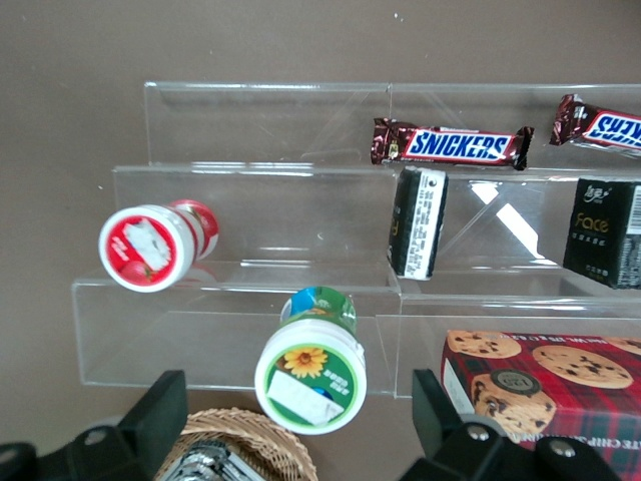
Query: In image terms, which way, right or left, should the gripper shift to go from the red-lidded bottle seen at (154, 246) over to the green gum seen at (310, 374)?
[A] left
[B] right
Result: B
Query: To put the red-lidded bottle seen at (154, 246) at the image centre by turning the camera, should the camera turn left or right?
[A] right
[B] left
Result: B
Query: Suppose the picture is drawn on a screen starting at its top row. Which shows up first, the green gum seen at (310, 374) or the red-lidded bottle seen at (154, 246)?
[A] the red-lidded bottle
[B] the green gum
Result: A
